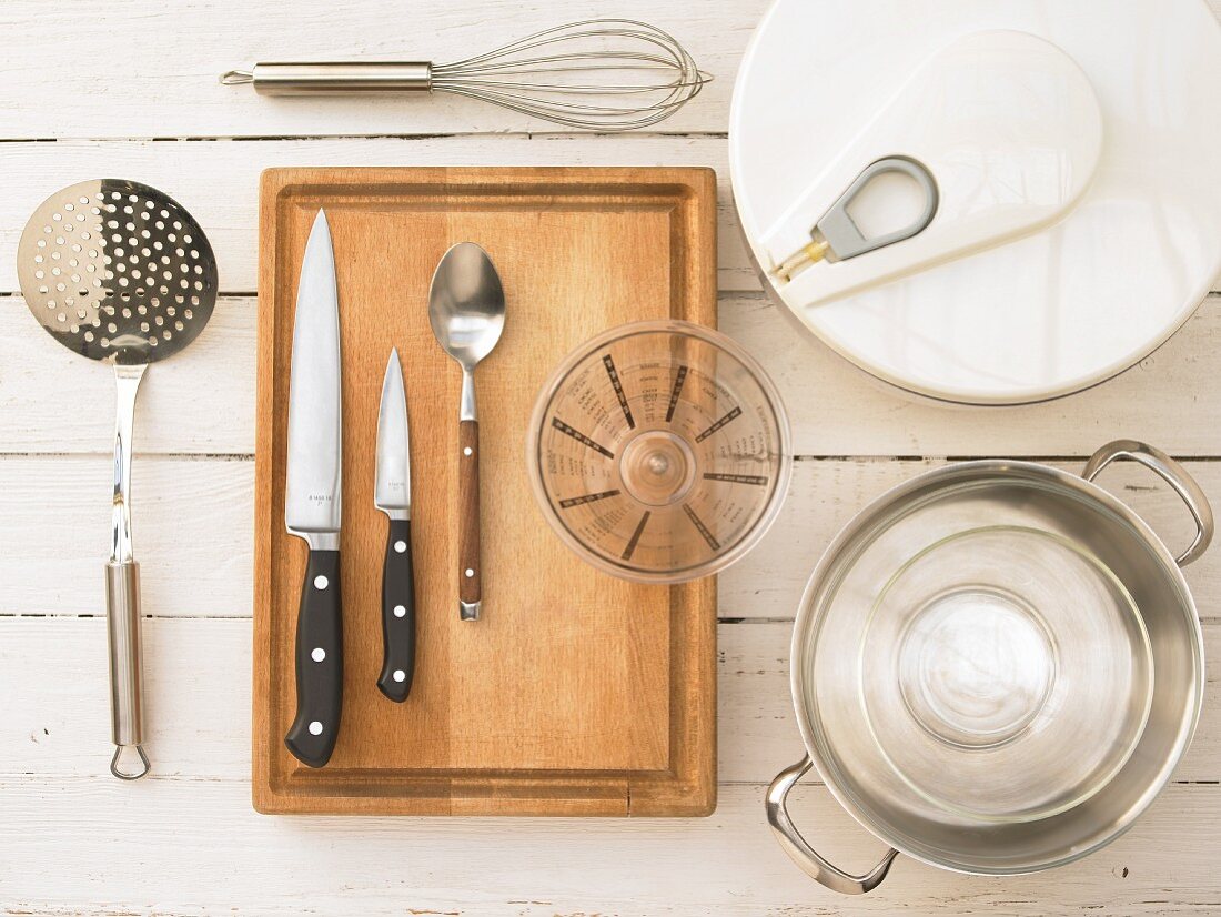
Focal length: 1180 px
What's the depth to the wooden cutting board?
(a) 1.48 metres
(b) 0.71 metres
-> (b)
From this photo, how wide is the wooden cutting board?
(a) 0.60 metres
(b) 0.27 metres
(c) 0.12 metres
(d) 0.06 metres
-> (b)
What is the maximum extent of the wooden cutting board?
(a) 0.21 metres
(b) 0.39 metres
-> (b)
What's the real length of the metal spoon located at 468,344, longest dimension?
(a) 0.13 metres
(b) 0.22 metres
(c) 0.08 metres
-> (b)
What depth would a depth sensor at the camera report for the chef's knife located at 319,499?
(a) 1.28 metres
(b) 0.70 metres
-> (b)
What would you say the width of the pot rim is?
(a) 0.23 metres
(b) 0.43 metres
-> (a)
